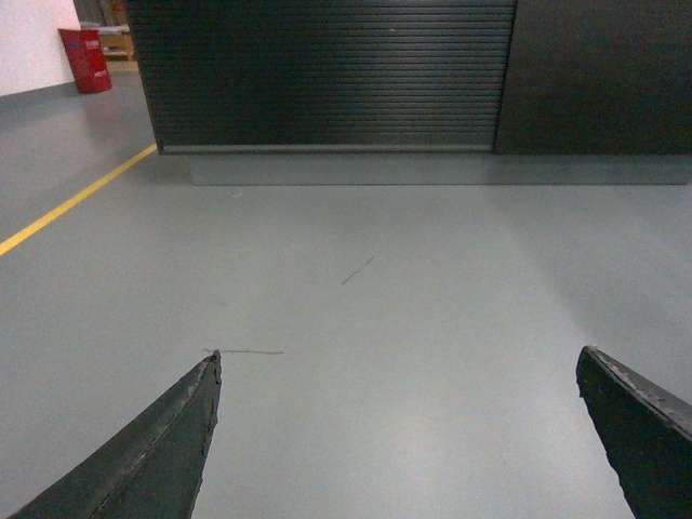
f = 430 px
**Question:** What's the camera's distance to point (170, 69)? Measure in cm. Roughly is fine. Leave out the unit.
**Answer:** 160

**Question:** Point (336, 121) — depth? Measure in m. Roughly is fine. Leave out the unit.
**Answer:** 1.69

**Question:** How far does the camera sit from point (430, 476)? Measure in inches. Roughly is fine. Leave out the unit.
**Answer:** 28

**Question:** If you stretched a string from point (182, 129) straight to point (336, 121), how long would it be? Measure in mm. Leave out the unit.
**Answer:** 611

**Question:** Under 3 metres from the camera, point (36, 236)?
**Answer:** yes

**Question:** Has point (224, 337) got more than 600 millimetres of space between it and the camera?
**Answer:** yes

